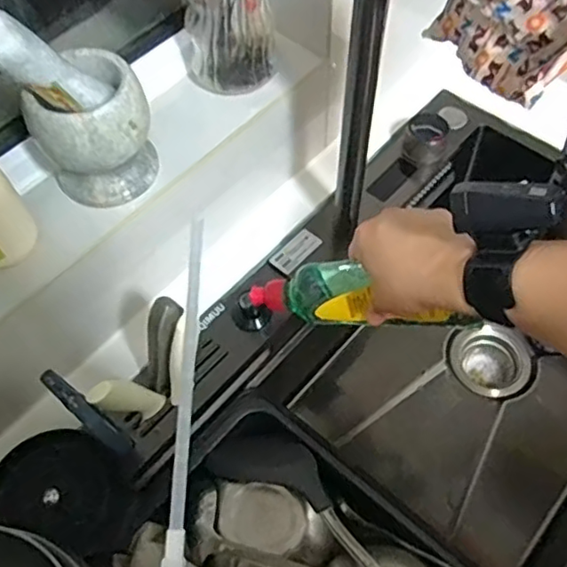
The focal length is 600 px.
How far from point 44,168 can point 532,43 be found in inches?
16.76

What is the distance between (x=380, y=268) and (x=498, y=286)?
0.109 meters

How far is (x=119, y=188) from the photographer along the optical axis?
1.774 ft

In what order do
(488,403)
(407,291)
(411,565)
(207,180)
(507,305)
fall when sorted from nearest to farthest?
(507,305)
(407,291)
(411,565)
(207,180)
(488,403)

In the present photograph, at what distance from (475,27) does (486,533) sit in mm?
921

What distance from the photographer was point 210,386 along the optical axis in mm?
617

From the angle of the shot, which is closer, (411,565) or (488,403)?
(411,565)

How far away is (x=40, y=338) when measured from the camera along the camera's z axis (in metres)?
0.575

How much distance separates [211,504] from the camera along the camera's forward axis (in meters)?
0.574

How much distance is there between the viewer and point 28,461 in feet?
1.683

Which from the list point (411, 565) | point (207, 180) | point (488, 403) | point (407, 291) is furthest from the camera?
point (488, 403)

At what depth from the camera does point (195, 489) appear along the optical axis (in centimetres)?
57.9

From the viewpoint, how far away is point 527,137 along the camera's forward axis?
762mm

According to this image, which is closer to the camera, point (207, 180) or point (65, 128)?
point (65, 128)

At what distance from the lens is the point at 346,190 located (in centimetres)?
63.0

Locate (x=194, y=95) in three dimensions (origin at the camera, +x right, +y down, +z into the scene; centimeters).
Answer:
(-9.6, -20.2, 65.0)

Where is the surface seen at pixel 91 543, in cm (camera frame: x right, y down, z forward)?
(-16.6, 22.4, 50.9)

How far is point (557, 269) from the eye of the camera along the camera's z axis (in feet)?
1.280

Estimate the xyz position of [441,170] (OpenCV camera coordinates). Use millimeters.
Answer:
(202, -145, 769)

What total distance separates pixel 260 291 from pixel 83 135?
223mm

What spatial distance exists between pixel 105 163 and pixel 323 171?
30.9 cm

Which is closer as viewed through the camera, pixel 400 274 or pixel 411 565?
pixel 400 274

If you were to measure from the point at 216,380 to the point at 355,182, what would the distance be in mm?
251
